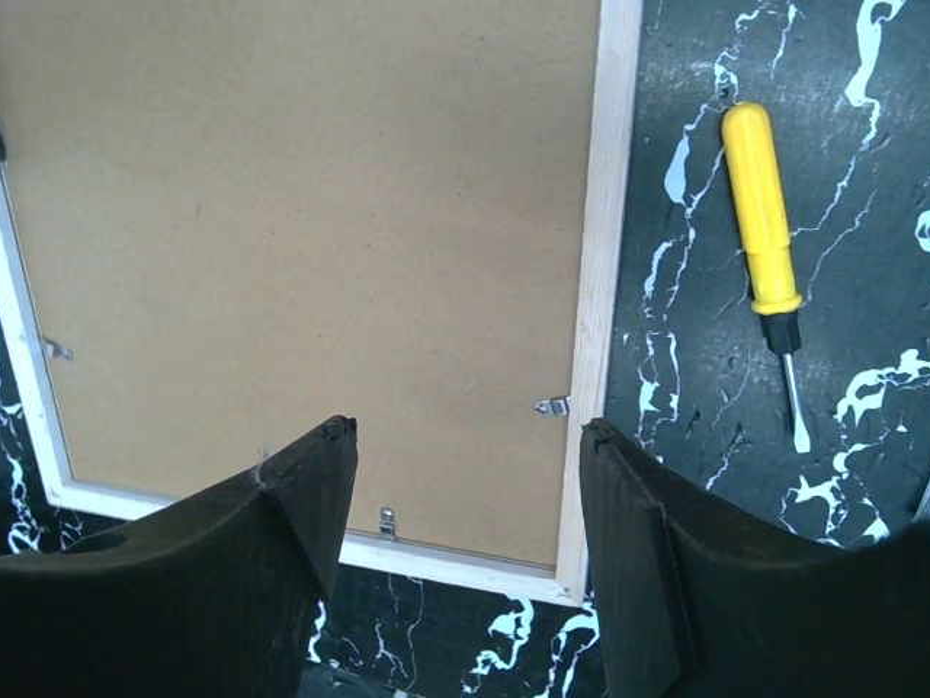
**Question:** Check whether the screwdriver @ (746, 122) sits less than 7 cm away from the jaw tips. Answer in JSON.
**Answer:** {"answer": false}

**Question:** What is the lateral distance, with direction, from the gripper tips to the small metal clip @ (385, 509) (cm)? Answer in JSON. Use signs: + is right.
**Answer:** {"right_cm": -5}

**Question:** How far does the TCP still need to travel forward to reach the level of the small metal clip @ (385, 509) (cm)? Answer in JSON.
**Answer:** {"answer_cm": 7}

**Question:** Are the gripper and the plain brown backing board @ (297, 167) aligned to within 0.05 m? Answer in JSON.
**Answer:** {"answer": false}

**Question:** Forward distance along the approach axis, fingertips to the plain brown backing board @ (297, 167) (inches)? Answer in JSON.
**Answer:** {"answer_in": 7}

